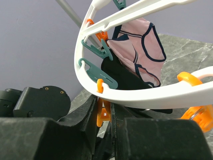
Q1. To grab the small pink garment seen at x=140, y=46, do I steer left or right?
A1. Right

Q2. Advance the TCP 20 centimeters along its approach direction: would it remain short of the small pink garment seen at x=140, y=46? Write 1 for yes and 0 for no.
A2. 0

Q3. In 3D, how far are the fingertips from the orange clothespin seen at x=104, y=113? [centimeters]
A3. 2.0 centimeters

